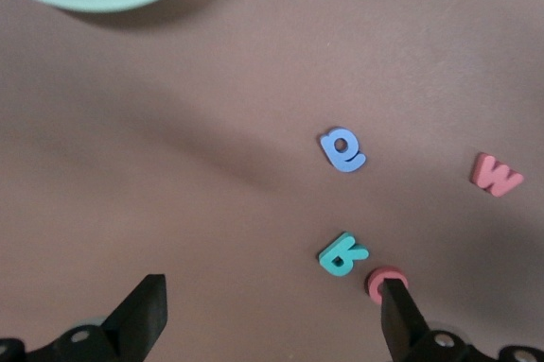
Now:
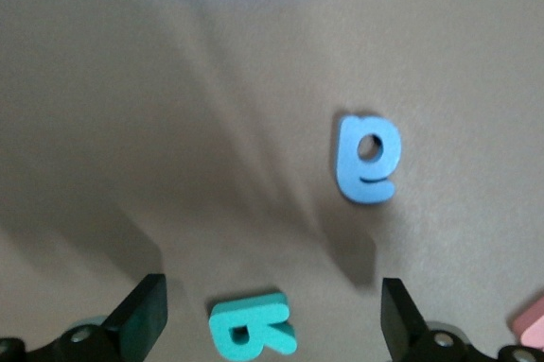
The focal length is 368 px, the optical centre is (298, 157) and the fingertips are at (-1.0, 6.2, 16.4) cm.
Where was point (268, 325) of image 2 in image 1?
[348, 250]
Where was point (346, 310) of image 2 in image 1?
[380, 221]
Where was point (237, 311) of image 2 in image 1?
[330, 251]
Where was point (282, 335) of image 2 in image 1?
[358, 250]
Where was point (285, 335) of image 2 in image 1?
[359, 250]
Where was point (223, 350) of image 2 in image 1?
[335, 272]
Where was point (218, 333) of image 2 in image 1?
[327, 266]
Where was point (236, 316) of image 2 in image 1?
[331, 253]
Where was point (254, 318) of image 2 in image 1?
[340, 250]
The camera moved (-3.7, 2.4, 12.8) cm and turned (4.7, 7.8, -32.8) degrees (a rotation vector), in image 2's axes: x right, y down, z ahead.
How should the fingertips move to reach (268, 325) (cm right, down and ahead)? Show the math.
In image 1: (348, 250)
Lens distortion: small
With the camera's turn undone = (348, 250) rotated by (-4.7, -7.8, 32.8) degrees = (233, 280)
Shift in y = 280 - 325 = -45 px
Pixels from centre = 280 - 157 = 123 px
Depth = (focal length · move down - pixels from centre · move ahead) / shift = (368 · 2.4 - 123 · 12.8) / (-45) = (883.2 - 1574.4) / (-45) = -691.2 / (-45) = 15.4 cm
Right of the camera = (x - centre x) · depth / focal length = (268 - 298) · 15.4 / 368 = -1.3 cm
Down from the camera = (y - centre y) · depth / focal length = (325 - 157) · 15.4 / 368 = 7.0 cm
Offset = (right, down, depth) - fingertips = (-1.3, 7.0, 15.4) - (-1.0, 6.2, 16.4) = (-0.3, 0.8, -1.0) cm
Between the fingers? yes
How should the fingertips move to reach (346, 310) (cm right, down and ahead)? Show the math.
In image 1: (380, 221)
Lens distortion: small
With the camera's turn undone = (380, 221) rotated by (-4.7, -7.8, 32.8) degrees = (276, 271)
Shift in x = 276 - 346 = -70 px
Pixels from centre = 276 - 298 = -22 px
Depth = (focal length · move right - pixels from centre · move ahead) / shift = (368 · (-3.7) - (-22) · 12.8) / (-70) = (-1361.6 - (-281.6)) / (-70) = -1080 / (-70) = 15.4 cm
Right of the camera = (x - centre x) · depth / focal length = (346 - 298) · 15.4 / 368 = 2.0 cm
Down from the camera = (y - centre y) · depth / focal length = (310 - 157) · 15.4 / 368 = 6.4 cm
Offset = (right, down, depth) - fingertips = (2.0, 6.4, 15.4) - (-1.0, 6.2, 16.4) = (3.0, 0.2, -1.0) cm
Between the fingers? maybe
